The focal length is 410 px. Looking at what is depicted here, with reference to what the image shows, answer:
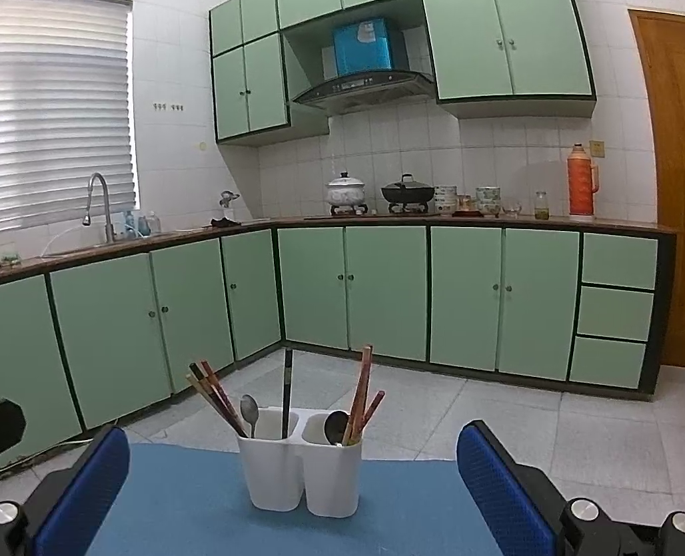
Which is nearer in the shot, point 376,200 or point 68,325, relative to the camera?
point 68,325

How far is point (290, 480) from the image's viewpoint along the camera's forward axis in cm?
45.3

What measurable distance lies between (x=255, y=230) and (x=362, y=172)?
2.770 ft

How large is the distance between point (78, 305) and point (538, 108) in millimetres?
2323

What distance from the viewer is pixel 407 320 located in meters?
2.081

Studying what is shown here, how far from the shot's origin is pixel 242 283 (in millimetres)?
2202

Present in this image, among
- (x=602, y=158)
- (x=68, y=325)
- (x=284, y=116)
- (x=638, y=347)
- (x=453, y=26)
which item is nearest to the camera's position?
(x=68, y=325)

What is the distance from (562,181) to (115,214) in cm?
250.4

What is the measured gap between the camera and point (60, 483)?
73 mm

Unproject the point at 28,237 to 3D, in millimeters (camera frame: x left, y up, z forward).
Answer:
(1531, 235, 1579)

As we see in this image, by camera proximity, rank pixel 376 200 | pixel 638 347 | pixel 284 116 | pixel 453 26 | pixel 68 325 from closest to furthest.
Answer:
pixel 68 325 → pixel 638 347 → pixel 453 26 → pixel 284 116 → pixel 376 200

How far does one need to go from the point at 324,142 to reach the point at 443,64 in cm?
115.4

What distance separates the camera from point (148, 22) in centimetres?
206.7

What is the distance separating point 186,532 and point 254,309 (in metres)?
1.916

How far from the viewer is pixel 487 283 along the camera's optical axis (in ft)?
5.989

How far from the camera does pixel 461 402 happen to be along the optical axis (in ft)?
5.646

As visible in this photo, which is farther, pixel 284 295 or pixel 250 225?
pixel 284 295

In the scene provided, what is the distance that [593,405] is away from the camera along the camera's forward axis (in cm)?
155.5

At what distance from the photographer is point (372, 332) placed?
86.73 inches

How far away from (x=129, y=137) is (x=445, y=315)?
6.621 ft

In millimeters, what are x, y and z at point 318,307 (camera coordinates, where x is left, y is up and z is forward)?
(140, -173, 2362)

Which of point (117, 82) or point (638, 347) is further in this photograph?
point (117, 82)

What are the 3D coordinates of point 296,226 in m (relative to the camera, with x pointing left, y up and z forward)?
(0.261, 0.294, 2.325)
